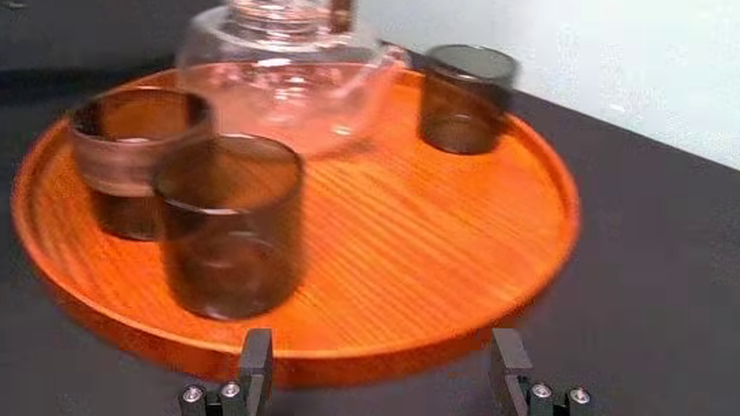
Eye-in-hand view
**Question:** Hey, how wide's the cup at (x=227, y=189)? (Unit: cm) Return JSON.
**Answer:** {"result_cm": 5.9}

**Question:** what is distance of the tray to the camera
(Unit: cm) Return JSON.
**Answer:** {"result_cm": 29.5}

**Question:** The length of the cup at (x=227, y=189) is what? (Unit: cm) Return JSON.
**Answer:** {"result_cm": 8.7}

